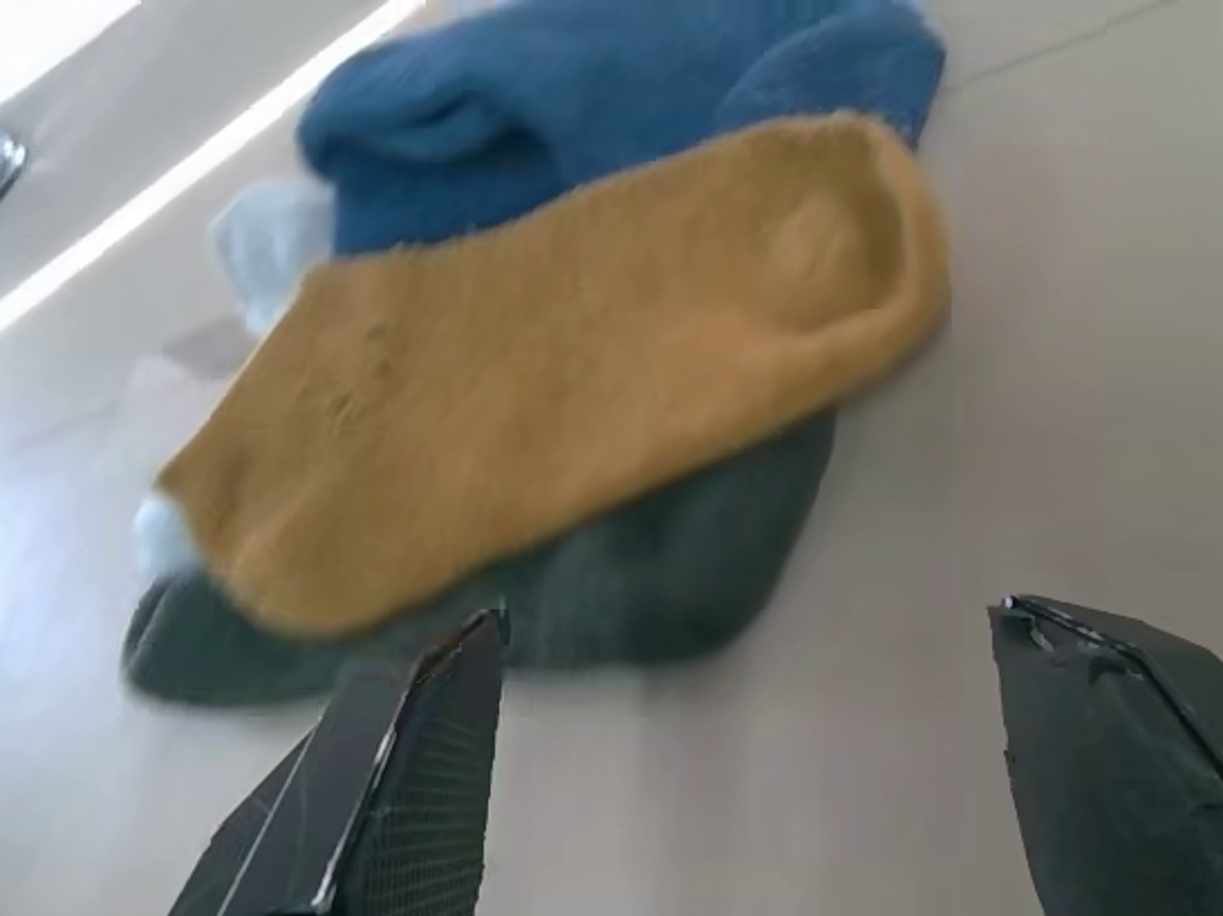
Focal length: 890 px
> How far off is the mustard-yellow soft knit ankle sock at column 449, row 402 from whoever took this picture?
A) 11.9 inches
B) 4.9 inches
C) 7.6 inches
C
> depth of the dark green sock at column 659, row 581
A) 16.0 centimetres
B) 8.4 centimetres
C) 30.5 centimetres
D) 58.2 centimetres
A
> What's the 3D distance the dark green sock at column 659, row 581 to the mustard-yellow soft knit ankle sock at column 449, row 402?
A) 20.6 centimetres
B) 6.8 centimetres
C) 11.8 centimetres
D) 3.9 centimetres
B
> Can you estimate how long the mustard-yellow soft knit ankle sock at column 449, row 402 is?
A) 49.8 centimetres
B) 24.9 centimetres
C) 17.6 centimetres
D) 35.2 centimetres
C
